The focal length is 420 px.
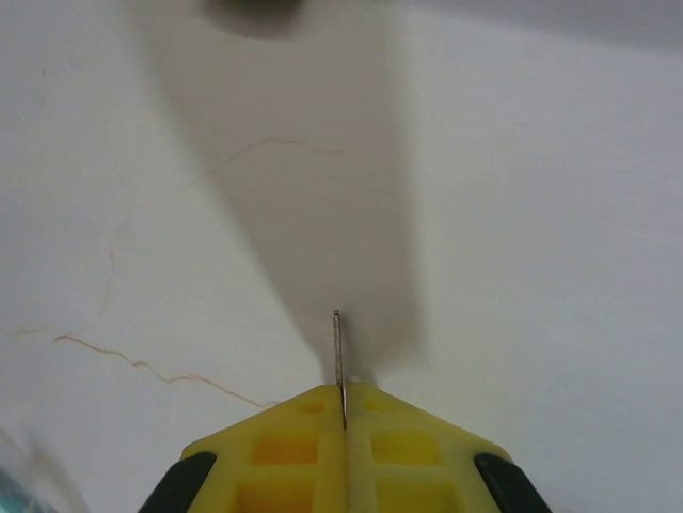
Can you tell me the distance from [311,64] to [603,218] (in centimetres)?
6.9

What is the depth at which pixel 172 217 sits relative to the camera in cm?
11.4

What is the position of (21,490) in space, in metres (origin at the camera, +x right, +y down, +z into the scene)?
(-0.116, 0.085, 0.152)

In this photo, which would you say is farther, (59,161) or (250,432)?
(59,161)

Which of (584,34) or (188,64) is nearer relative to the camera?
(584,34)

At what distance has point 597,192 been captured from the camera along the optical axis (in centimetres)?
7.6

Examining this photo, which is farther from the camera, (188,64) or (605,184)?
(188,64)

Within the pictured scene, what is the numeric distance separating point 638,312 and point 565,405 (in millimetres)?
22

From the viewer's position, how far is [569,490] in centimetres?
8.2

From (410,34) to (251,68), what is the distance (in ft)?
0.128

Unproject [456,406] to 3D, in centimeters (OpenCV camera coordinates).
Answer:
(2.5, 3.2, 8.9)

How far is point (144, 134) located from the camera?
11.5 centimetres

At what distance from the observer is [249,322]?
10.8 cm

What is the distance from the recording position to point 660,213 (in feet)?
0.239

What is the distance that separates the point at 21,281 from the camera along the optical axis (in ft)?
0.466

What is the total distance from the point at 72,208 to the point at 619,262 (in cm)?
14.5

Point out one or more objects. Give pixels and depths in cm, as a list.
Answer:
- key [338,358]: 9.8 cm

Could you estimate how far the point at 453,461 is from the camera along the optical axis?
6.2 cm
